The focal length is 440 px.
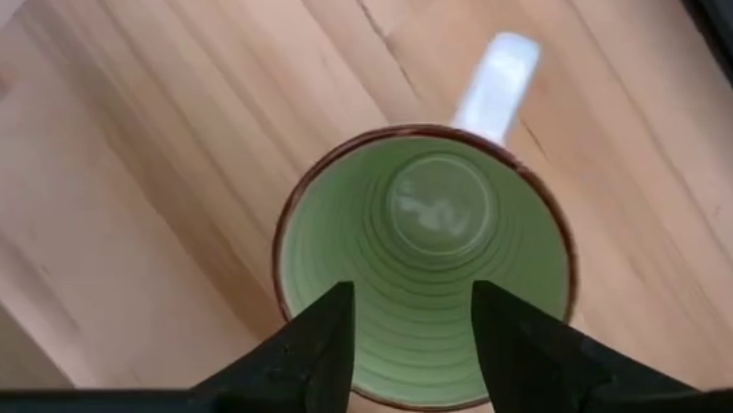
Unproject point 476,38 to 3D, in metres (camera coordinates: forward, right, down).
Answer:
(0.218, 0.055, -0.084)

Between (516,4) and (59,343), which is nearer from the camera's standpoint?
(516,4)

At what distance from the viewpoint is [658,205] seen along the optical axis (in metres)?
0.211

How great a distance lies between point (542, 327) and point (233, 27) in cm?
22.9

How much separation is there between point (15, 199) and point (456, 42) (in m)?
0.308

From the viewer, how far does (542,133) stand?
218 mm

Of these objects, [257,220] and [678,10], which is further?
[257,220]

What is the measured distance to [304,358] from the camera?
0.213 feet

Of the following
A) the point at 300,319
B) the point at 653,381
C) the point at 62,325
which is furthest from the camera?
the point at 62,325

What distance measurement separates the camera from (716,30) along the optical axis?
18.8cm

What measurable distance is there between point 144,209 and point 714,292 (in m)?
0.327

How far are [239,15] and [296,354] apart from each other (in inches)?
8.76

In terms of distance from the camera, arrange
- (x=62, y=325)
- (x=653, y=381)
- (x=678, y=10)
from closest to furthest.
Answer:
(x=653, y=381), (x=678, y=10), (x=62, y=325)

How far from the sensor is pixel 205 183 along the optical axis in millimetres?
263

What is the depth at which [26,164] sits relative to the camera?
294 mm

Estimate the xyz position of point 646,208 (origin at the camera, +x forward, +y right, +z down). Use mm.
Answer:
(212, 140, 1)

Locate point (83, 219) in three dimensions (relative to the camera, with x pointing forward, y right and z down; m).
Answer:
(0.291, -0.188, 0.009)

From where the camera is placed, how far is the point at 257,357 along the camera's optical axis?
0.066 m

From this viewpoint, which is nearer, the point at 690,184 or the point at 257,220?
the point at 690,184

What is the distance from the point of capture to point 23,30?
274mm

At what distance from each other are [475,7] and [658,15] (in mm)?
84

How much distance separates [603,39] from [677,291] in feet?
0.433

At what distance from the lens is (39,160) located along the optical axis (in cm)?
29.1
